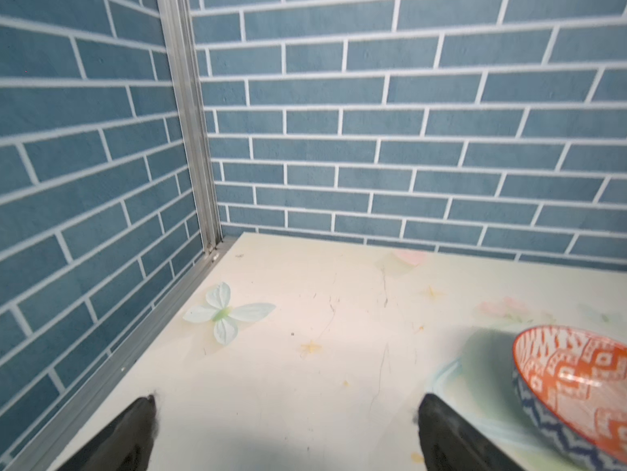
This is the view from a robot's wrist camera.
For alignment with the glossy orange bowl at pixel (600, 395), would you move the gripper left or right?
Right.
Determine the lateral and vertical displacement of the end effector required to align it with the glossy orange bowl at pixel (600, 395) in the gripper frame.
Right: 0.279m, then down: 0.131m.
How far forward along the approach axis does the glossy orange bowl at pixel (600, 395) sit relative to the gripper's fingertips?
Approximately 0.095m.
